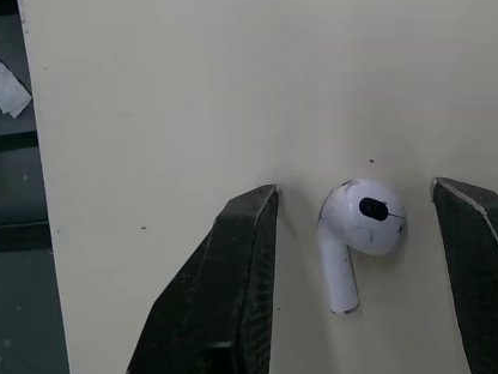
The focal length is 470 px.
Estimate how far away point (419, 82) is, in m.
0.102
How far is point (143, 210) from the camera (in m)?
0.109
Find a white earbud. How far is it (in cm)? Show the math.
Position in the image: (362, 217)
Opposite edges: (325, 277), (384, 185)
Size in pixels = sqrt((384 - 325)**2 + (277 - 185)**2) = 109 px
True size ~ 2.4 cm
Depth = focal length * true size / size in pixels = 470 * 2.4 / 109 = 10.3 cm
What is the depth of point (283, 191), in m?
0.105
